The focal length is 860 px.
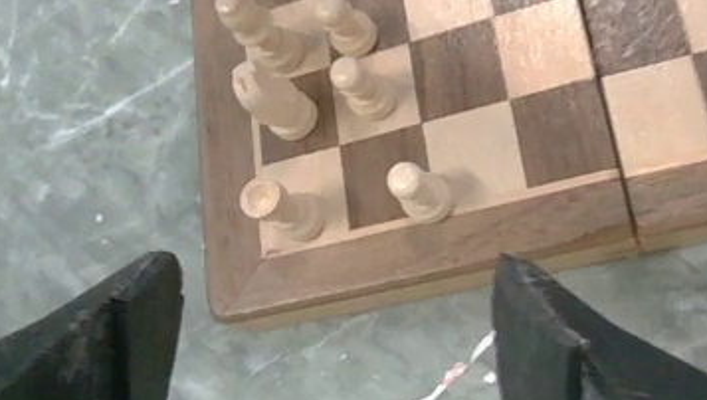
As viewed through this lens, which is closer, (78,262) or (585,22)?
(585,22)

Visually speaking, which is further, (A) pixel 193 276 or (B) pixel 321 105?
(A) pixel 193 276

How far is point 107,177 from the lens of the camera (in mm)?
361

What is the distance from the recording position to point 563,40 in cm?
27.4

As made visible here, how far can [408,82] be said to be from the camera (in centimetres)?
29.1

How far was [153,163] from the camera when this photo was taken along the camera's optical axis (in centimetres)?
35.4

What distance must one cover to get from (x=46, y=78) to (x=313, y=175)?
0.163 metres

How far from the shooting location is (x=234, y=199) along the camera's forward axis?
1.005 feet

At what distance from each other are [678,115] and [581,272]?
0.193 ft

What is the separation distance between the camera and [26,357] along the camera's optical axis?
97mm

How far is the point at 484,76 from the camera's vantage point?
28.1 centimetres

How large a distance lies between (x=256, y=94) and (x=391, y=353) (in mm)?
99

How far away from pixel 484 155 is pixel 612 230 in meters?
0.047

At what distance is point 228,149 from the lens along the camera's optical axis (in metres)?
0.313

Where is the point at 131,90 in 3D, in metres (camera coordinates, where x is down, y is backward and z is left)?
(-0.047, -0.369, 0.095)

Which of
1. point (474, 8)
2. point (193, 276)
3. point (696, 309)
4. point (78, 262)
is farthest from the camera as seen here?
point (78, 262)

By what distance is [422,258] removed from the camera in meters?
0.273

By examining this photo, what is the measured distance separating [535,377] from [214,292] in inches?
8.09

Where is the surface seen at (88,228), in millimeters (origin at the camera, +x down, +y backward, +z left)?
(12, -358, 110)

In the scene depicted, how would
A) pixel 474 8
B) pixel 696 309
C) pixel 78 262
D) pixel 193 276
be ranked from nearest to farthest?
1. pixel 696 309
2. pixel 474 8
3. pixel 193 276
4. pixel 78 262

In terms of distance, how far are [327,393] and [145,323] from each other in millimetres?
183

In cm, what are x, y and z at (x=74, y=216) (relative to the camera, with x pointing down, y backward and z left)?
(0.7, -36.3, 11.7)
